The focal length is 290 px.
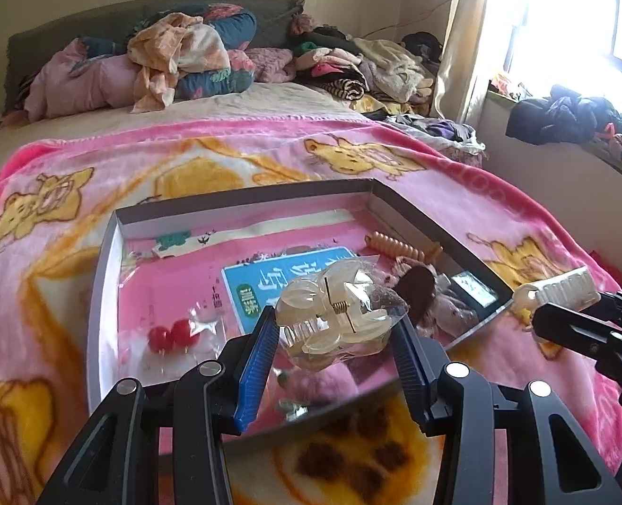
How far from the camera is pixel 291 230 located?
303 millimetres

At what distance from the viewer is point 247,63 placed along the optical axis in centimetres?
96.5

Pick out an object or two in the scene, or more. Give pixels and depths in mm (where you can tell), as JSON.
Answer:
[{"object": "orange spiral hair tie", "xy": [397, 246]}, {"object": "dark brown clip", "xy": [418, 286], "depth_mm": 191}, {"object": "plastic wrapper", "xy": [333, 317], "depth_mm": 99}, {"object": "blue card", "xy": [276, 279], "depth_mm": 239}, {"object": "grey box", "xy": [96, 302], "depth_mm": 156}]

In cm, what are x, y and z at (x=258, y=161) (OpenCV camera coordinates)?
(-8.5, -14.6, 45.0)

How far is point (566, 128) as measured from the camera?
0.963 meters

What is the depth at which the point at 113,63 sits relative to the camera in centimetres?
74.5

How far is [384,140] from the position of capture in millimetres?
634

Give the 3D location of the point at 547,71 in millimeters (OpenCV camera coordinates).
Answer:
(1629, -1267, 1224)

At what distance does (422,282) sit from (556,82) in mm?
1943

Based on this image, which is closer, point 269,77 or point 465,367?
point 465,367

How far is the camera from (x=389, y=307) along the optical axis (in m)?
0.108

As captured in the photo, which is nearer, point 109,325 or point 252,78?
point 109,325

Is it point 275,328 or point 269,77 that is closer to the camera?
point 275,328

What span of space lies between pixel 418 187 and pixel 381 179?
0.065 m

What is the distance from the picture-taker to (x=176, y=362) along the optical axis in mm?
146

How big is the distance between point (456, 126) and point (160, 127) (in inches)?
56.91

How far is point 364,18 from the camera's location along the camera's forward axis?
1.812 metres

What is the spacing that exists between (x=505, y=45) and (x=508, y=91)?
680mm
